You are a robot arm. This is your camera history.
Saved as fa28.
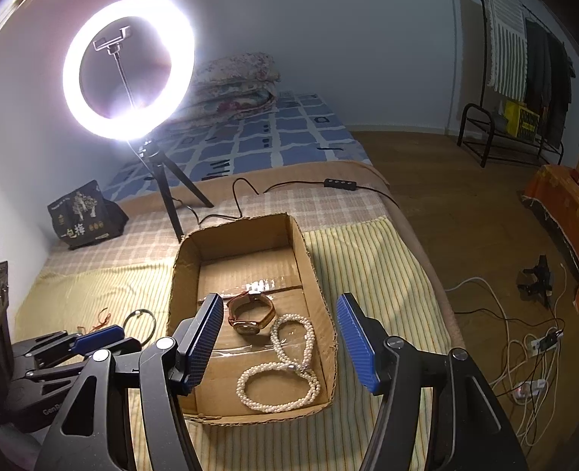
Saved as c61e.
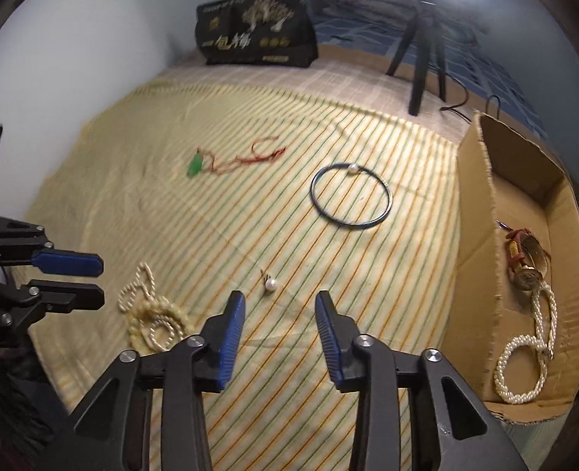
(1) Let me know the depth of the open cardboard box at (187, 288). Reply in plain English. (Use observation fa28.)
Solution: The open cardboard box at (187, 288) has a depth from the camera of 0.297 metres.
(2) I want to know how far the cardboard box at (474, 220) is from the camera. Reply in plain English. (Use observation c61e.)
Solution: Along the camera's viewing axis, the cardboard box at (474, 220) is 0.135 metres out.
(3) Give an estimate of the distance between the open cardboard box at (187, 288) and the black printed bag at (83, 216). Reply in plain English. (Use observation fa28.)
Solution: Measured point to point, the open cardboard box at (187, 288) and the black printed bag at (83, 216) are 0.406 metres apart.
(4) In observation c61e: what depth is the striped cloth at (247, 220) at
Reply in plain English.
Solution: The camera sees the striped cloth at (247, 220) at a depth of 0.184 metres.
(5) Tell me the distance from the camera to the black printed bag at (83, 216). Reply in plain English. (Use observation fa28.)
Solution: The distance from the camera to the black printed bag at (83, 216) is 0.409 metres.
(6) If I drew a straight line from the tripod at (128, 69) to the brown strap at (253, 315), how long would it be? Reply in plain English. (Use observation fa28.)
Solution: The straight-line distance between the tripod at (128, 69) and the brown strap at (253, 315) is 0.428 metres.
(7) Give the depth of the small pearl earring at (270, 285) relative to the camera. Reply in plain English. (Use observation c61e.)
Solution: From the lens, the small pearl earring at (270, 285) is about 0.157 metres away.
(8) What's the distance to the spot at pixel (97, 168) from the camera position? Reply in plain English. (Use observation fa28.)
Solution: The estimated depth of the spot at pixel (97, 168) from the camera is 0.696 metres.
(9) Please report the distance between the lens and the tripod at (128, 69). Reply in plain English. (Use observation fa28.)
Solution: The estimated depth of the tripod at (128, 69) from the camera is 0.230 metres.
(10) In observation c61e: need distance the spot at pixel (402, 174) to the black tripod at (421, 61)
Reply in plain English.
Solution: Going straight from the spot at pixel (402, 174) to the black tripod at (421, 61) covers 0.190 metres.
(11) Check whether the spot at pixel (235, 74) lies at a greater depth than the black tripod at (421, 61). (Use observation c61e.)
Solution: yep
